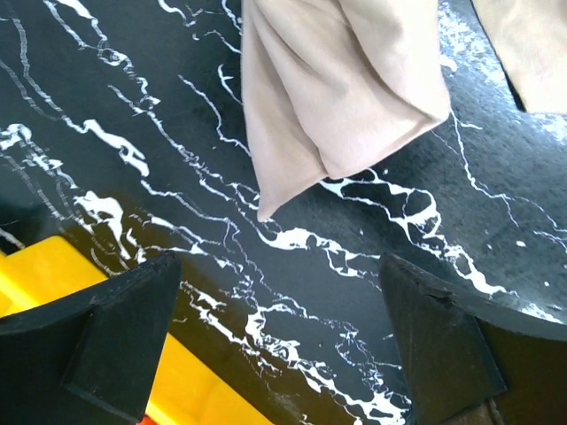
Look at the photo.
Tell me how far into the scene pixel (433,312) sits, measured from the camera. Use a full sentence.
Pixel (433,312) appears at a camera distance of 9.8 centimeters.

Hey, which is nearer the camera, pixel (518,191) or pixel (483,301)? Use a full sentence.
Looking at pixel (518,191) and pixel (483,301), the camera sits closer to pixel (483,301).

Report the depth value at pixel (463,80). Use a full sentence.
The range from the camera to pixel (463,80) is 16.4 centimeters.

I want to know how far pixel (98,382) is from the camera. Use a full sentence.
From the lens, pixel (98,382) is about 8.6 centimeters away.

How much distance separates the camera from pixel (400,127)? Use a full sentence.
The z-distance from the camera to pixel (400,127) is 16.1 centimeters.

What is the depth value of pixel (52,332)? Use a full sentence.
Judging by eye, pixel (52,332) is 6.9 centimeters from the camera.

